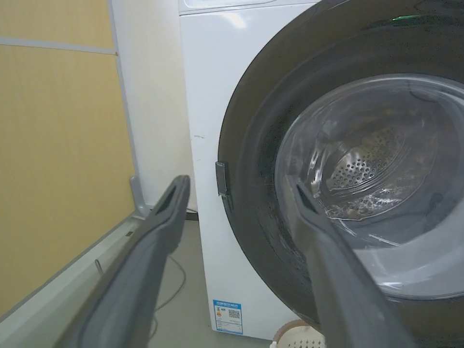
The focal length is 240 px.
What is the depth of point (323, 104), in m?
0.375
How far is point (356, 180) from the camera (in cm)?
44.2
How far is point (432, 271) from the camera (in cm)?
42.3
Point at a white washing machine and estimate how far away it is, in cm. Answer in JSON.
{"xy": [229, 27], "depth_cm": 35.7}
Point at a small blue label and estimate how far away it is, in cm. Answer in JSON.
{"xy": [226, 310], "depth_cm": 56.7}
